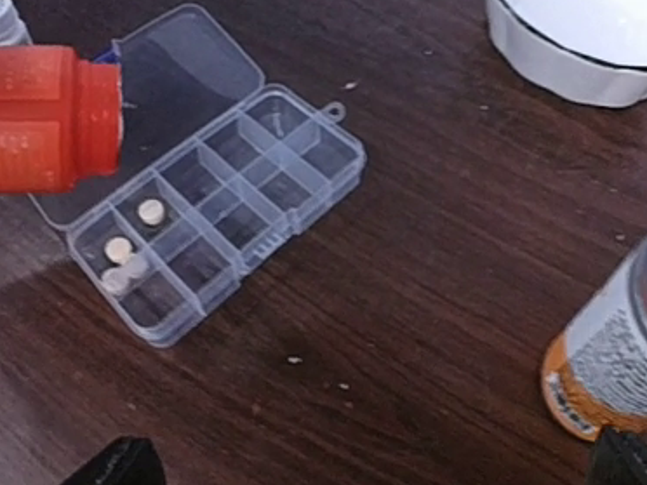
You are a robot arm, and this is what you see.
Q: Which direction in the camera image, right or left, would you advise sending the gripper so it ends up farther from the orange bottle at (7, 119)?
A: Right.
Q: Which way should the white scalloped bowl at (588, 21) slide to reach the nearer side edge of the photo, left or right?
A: Right.
